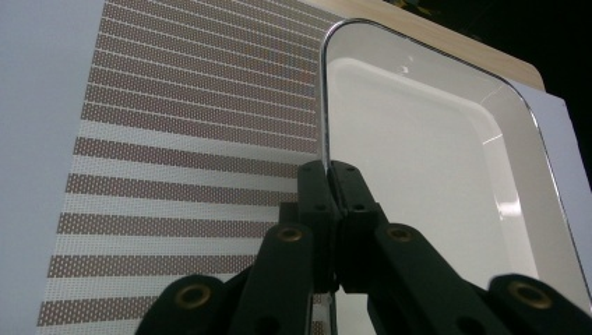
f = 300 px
[INFO] viewer distance to point (x=420, y=221): 18 centimeters
[INFO] point (x=319, y=289) ↔ point (x=420, y=221) distance: 12 centimeters
[INFO] distance from camera to point (x=11, y=110): 17 centimeters
